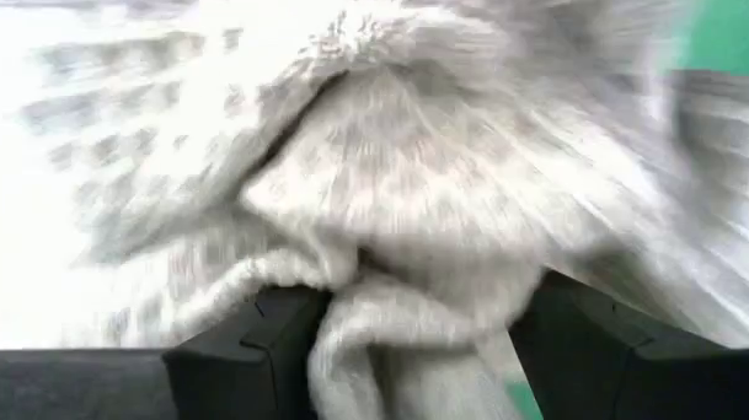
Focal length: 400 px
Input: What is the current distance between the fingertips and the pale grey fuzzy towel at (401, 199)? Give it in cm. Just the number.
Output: 3.8
